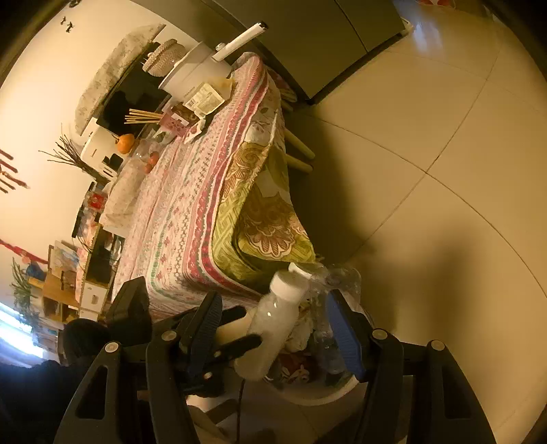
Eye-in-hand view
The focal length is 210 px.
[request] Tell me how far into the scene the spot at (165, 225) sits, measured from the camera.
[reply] Approx. 338mm.
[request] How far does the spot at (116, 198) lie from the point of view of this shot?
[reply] Approx. 849mm.
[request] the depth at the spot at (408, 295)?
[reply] Approx. 347mm.
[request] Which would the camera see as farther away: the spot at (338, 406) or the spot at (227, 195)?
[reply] The spot at (338, 406).
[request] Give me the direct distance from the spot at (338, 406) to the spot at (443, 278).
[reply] Approx. 344mm.
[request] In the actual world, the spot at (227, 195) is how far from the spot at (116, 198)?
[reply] Approx. 991mm.
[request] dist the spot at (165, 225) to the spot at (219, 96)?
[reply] Approx. 333mm.
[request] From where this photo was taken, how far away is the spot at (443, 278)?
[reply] Approx. 310mm.
